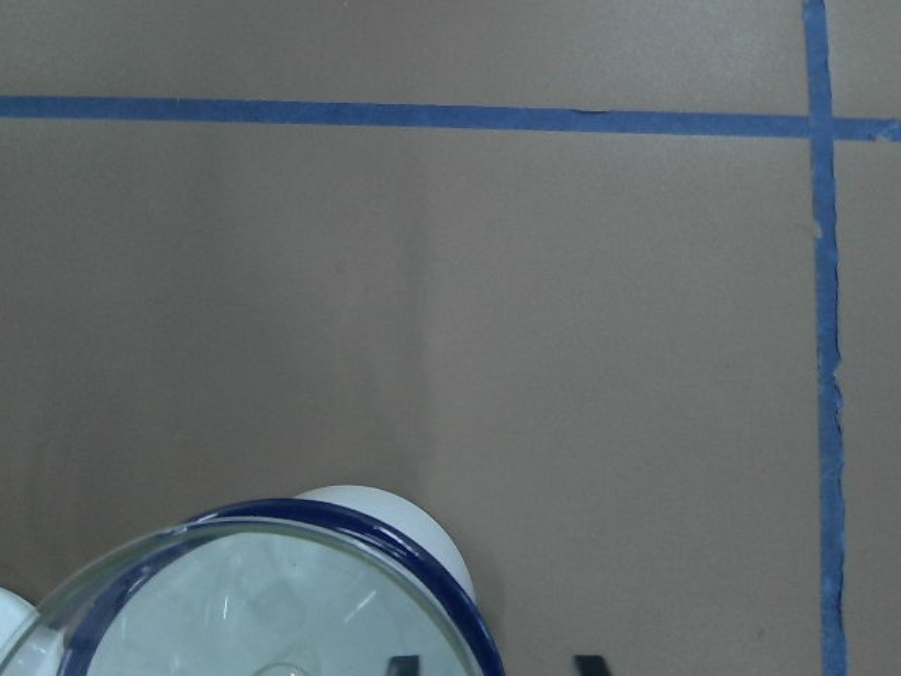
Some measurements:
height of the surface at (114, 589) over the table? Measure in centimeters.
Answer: approx. 6.8 cm
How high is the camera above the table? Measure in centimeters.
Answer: approx. 26.1 cm
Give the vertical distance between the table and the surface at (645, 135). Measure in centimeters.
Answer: approx. 0.0 cm
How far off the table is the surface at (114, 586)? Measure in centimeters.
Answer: approx. 6.8 cm
